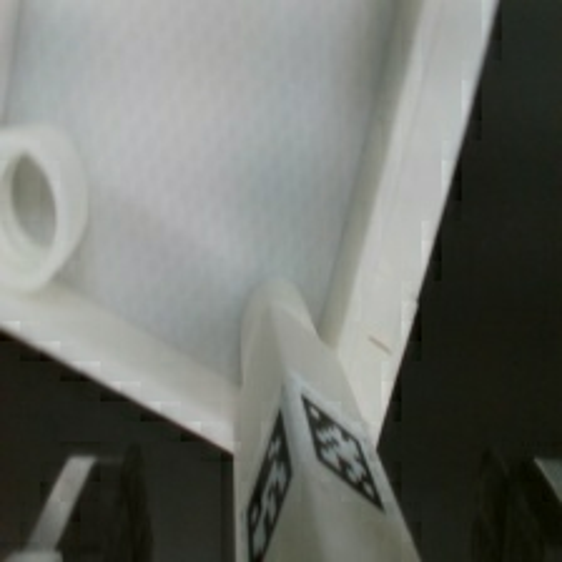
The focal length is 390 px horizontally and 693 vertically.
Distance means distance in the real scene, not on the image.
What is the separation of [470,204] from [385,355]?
0.225 feet

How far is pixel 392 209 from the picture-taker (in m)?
0.161

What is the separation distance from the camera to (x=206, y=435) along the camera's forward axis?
0.164 meters

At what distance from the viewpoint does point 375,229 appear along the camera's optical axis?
0.163 m

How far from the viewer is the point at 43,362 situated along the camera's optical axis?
176 mm

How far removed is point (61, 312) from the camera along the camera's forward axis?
0.167 meters

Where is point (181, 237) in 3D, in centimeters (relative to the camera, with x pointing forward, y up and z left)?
(17.6, 1.0, 4.6)

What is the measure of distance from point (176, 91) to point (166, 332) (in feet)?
0.198

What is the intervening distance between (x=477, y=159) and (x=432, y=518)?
0.111 meters

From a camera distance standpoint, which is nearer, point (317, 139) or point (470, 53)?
point (470, 53)

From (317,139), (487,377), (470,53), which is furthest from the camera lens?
(487,377)

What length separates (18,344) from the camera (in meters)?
0.174

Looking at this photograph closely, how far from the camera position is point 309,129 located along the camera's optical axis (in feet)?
0.582

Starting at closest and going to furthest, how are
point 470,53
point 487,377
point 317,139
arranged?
1. point 470,53
2. point 317,139
3. point 487,377

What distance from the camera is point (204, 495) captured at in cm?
19.7

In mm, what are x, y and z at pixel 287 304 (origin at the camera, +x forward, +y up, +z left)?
(170, -7, -1)

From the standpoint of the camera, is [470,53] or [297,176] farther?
[297,176]

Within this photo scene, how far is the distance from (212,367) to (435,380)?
4.52 inches

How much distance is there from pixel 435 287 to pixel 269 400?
115 millimetres

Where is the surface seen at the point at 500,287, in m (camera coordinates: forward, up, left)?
(0.205, -0.003, -0.111)

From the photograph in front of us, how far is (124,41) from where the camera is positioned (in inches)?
6.38

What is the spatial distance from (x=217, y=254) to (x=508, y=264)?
147 mm
